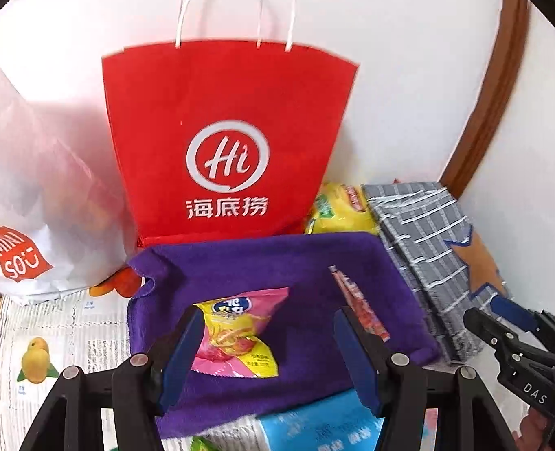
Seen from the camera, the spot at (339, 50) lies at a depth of 28.5cm.
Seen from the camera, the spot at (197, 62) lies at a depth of 16.6cm.
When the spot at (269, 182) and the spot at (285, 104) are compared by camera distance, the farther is the spot at (269, 182).
